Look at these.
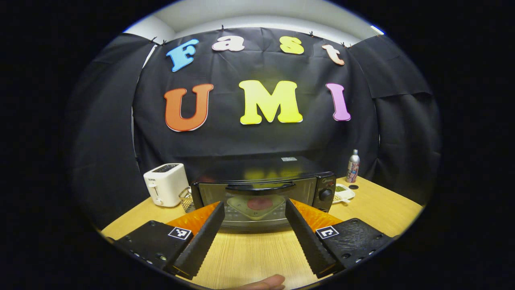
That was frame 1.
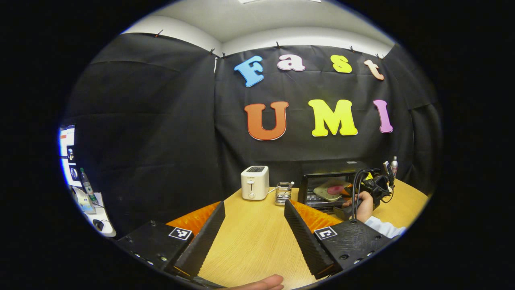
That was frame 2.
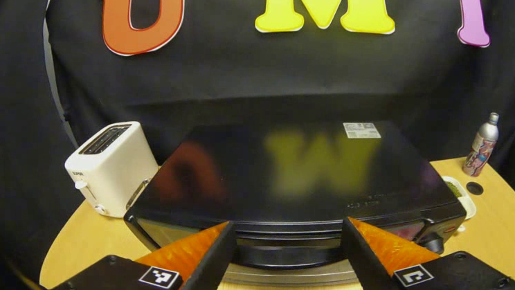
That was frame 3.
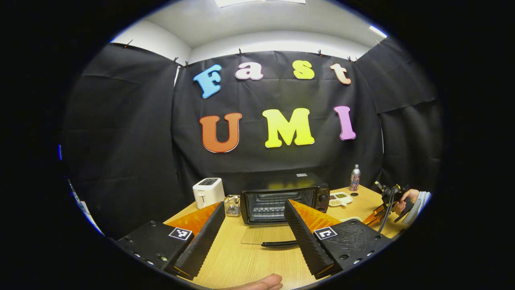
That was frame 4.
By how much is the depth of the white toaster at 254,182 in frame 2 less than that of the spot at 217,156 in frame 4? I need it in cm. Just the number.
31.2
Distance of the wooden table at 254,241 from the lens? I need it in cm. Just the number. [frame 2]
28.9
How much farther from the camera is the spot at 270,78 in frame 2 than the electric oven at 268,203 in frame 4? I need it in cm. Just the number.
30.4
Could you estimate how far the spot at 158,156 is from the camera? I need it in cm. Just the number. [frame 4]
75.2
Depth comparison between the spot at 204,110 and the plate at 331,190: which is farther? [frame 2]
spot at 204,110
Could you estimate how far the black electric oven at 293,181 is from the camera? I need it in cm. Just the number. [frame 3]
20.7
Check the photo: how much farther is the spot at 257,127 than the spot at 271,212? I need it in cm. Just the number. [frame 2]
45.5
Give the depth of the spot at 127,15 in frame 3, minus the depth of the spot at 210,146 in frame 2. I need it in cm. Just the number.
-50.7
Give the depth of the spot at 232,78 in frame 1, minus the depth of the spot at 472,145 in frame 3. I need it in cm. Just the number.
32.0
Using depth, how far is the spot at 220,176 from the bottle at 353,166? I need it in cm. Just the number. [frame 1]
65.8
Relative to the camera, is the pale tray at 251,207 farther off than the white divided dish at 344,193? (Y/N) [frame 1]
N
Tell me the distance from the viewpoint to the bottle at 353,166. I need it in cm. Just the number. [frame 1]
53.9
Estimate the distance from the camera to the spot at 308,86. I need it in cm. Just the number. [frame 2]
82.5
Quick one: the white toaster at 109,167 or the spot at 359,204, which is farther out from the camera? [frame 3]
white toaster at 109,167
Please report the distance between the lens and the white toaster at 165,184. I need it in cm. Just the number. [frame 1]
36.0
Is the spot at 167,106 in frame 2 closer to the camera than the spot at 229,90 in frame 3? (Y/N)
N
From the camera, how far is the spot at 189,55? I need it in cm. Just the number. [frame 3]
52.0
